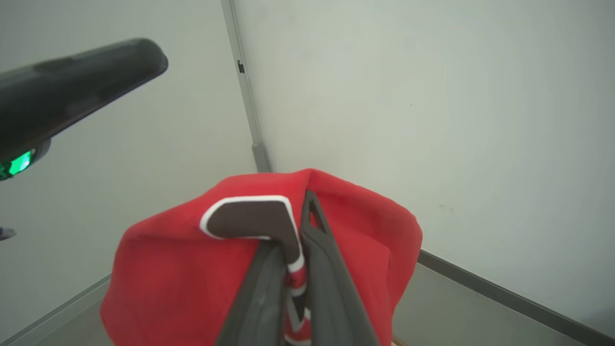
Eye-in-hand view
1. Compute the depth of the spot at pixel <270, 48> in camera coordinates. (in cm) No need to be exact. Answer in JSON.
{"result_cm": 67}
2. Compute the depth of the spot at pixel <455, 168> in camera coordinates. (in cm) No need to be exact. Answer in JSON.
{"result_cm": 47}
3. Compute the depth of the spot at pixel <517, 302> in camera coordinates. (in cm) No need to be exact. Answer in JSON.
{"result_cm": 49}
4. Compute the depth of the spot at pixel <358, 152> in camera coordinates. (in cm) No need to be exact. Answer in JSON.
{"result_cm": 63}
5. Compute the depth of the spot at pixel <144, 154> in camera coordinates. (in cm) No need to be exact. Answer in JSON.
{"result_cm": 57}
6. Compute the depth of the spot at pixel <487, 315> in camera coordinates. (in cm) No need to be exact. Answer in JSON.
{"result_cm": 50}
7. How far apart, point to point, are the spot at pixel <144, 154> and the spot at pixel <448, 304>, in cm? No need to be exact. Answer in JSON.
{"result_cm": 81}
